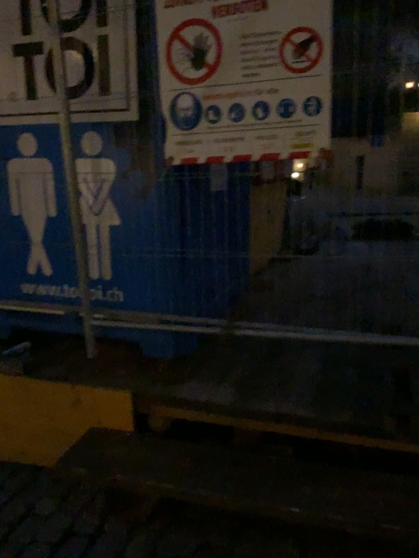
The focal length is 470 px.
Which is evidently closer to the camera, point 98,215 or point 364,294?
point 98,215

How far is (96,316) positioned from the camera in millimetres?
2057

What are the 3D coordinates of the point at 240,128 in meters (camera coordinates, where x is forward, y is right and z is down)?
(1.64, 0.11, -0.51)

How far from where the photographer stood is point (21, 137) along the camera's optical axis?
204cm

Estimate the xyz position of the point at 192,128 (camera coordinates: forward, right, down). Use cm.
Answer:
(170, -6, -52)

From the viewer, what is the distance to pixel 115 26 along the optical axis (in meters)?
1.80

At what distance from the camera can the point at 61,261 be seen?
2111mm

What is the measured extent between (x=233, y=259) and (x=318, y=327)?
2.14ft

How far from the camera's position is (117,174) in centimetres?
193

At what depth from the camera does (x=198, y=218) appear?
2154 mm

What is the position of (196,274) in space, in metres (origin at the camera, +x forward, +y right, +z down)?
(2.19, -0.06, 0.01)

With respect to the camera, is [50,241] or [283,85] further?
[50,241]

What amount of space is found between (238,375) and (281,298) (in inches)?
44.5

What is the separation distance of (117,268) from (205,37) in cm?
97

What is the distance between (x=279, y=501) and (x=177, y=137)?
1314mm

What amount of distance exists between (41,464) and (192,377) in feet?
2.80

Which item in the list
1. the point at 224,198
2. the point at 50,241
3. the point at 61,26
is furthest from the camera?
the point at 224,198

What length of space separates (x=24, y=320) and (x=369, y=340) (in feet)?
5.12

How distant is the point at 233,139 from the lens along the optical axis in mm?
1657

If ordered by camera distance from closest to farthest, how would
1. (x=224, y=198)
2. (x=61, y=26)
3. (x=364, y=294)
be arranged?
(x=61, y=26), (x=224, y=198), (x=364, y=294)

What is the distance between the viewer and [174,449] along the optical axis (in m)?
1.85

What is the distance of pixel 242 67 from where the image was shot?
159 cm
